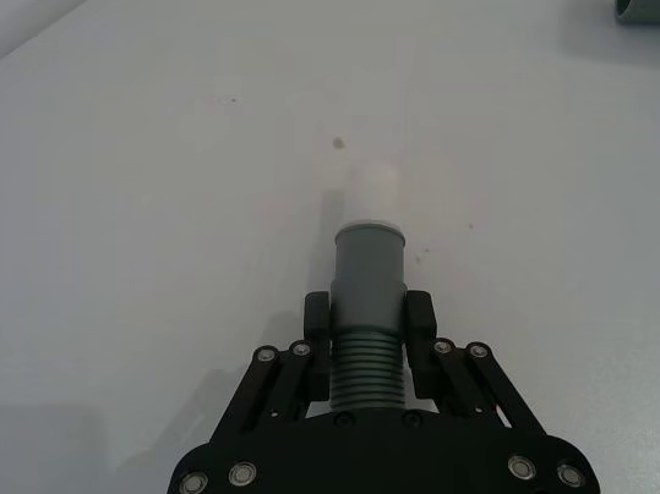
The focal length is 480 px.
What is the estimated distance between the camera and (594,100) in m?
0.221

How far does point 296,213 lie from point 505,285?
0.089 meters

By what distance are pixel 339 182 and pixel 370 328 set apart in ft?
0.253

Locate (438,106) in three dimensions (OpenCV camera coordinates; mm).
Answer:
(52, -67, 228)

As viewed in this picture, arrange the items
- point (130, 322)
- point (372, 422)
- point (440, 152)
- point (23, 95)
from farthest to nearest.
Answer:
point (23, 95) → point (440, 152) → point (130, 322) → point (372, 422)

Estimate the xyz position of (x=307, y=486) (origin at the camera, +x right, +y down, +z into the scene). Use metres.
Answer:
(-0.004, 0.049, 0.098)

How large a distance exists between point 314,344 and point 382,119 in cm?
12.2

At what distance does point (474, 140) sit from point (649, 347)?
11.0cm

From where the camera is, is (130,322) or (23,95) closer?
(130,322)

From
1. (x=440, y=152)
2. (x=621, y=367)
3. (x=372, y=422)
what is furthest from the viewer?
(x=440, y=152)

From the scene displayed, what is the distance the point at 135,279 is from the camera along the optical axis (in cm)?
19.7

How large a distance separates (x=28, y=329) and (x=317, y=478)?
0.480ft

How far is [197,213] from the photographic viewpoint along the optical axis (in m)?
0.210

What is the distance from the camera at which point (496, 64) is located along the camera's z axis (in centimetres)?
23.9

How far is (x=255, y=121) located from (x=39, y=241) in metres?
0.108

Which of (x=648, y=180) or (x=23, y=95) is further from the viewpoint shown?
(x=23, y=95)

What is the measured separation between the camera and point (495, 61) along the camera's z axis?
0.786ft

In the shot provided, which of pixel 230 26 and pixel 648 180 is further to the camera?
pixel 230 26

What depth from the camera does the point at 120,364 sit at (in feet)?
0.588

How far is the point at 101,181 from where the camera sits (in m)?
0.223

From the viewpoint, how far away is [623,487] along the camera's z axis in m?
0.145

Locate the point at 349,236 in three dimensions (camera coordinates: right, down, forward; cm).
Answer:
(0.7, -0.4, 17.7)

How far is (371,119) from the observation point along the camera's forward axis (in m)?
0.228
